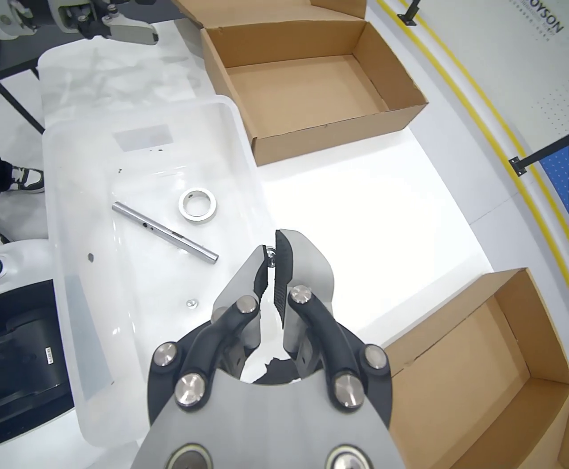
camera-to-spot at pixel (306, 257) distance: 10 centimeters
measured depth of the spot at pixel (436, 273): 35 centimeters
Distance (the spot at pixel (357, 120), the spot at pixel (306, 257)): 31 centimeters
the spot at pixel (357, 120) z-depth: 32 centimeters
